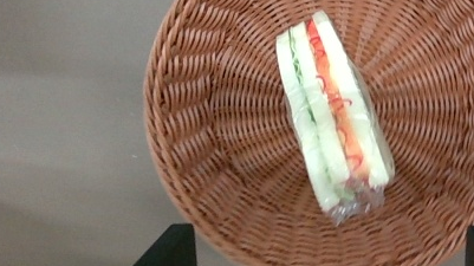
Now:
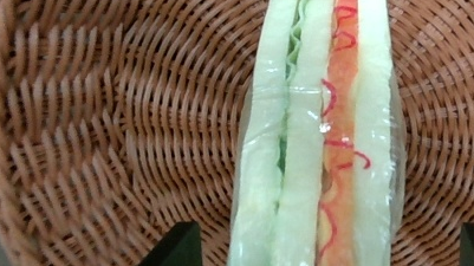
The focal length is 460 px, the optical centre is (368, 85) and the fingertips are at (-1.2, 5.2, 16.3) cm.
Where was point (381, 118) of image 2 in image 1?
[349, 80]
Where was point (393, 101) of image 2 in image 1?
[353, 71]
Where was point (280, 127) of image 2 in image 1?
[305, 104]
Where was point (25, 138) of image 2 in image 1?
[186, 174]
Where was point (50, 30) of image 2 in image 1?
[177, 114]
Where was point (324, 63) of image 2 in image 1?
[314, 68]
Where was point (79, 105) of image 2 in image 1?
[203, 150]
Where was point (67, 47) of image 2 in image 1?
[187, 120]
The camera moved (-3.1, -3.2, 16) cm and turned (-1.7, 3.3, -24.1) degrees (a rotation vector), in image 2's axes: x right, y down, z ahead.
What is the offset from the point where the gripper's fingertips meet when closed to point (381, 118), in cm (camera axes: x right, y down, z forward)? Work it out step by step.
Same point in image 1: (349, 80)
Lens distortion: small
With the camera's turn undone = (349, 80) rotated by (1.7, -3.3, 24.1) degrees = (330, 54)
Shift in y = 54 - 118 = -64 px
Pixels from centre = 54 - 85 = -31 px
Depth = (focal length · move down - pixels from centre · move ahead) / shift = (460 · (-3.2) - (-31) · 16) / (-64) = (-1472 - (-496)) / (-64) = -976 / (-64) = 15.2 cm
Right of the camera = (x - centre x) · depth / focal length = (381 - 368) · 15.2 / 460 = 0.4 cm
Down from the camera = (y - centre y) · depth / focal length = (118 - 85) · 15.2 / 460 = 1.1 cm
Offset = (right, down, depth) - fingertips = (0.4, 1.1, 15.2) - (-1.2, 5.2, 16.3) = (1.6, -4.1, -1.1) cm
Between the fingers? no
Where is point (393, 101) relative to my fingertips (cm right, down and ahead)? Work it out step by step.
Same point in image 1: (353, 71)
Lens distortion: small
With the camera's turn undone = (353, 71) rotated by (1.7, -3.3, 24.1) degrees = (337, 47)
Shift in x = 337 - 393 = -56 px
Pixels from centre = 337 - 368 = -31 px
Depth = (focal length · move right - pixels from centre · move ahead) / shift = (460 · (-3.1) - (-31) · 16) / (-56) = (-1426 - (-496)) / (-56) = -930 / (-56) = 16.6 cm
Right of the camera = (x - centre x) · depth / focal length = (393 - 368) · 16.6 / 460 = 0.9 cm
Down from the camera = (y - centre y) · depth / focal length = (101 - 85) · 16.6 / 460 = 0.6 cm
Offset = (right, down, depth) - fingertips = (0.9, 0.6, 16.6) - (-1.2, 5.2, 16.3) = (2.1, -4.6, 0.3) cm
Between the fingers? no
